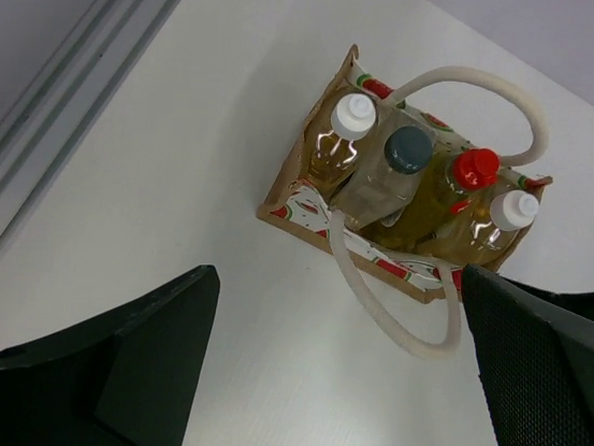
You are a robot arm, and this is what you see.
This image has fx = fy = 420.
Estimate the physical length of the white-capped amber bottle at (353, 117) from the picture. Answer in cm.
Roughly 8.1cm
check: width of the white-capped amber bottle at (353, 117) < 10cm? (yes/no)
Yes
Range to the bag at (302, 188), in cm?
Roughly 33.9cm
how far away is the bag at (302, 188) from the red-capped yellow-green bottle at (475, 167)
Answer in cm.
Roughly 13.3cm
